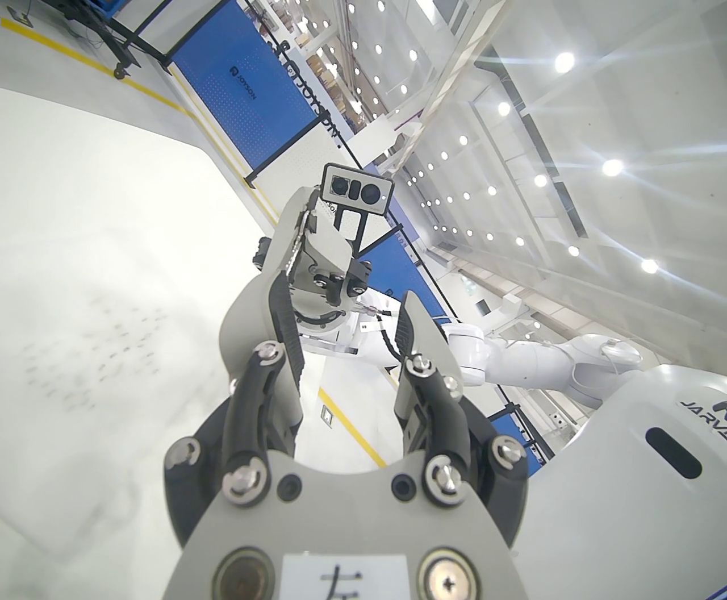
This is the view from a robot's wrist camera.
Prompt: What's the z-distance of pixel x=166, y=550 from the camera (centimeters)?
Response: ~19.4 cm

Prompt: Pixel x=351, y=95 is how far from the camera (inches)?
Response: ~261.2 in

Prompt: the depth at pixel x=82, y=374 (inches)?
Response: ~8.1 in

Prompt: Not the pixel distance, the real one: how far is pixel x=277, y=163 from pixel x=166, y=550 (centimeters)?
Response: ~327.6 cm

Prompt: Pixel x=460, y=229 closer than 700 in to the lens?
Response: Yes

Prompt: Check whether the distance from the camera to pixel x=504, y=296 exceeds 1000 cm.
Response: No

